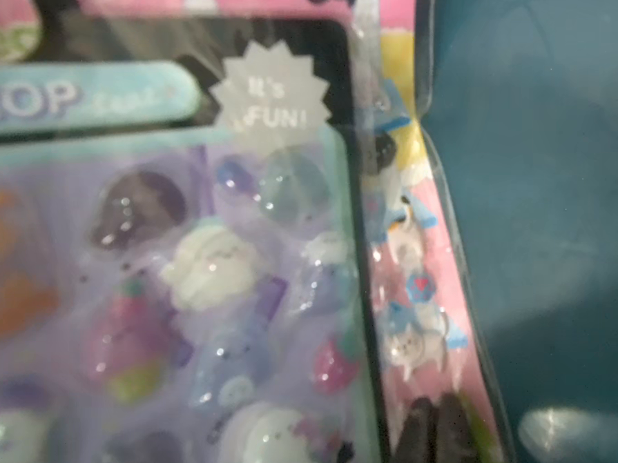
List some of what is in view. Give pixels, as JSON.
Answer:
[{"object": "lilac sheet", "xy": [69, 329]}, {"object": "stickers", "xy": [141, 258]}]

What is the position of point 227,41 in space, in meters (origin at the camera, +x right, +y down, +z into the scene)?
(-0.014, -0.033, 0.090)

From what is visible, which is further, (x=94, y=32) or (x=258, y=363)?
(x=258, y=363)

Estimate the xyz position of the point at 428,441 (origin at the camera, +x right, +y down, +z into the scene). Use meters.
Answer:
(0.024, 0.038, 0.094)

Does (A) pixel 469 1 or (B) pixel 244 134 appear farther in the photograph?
(B) pixel 244 134

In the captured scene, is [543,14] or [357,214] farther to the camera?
[357,214]

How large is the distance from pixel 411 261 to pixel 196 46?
0.196 ft

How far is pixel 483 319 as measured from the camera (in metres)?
0.100

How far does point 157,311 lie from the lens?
109mm

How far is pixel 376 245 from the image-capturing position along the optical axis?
0.107 meters

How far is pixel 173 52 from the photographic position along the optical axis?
0.090 metres

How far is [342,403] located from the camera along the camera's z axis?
0.380ft

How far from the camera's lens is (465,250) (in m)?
0.099

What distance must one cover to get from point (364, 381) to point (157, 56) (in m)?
0.077

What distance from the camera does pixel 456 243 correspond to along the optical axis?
101 millimetres

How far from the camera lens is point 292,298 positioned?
111 mm

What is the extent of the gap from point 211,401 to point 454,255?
0.060 meters
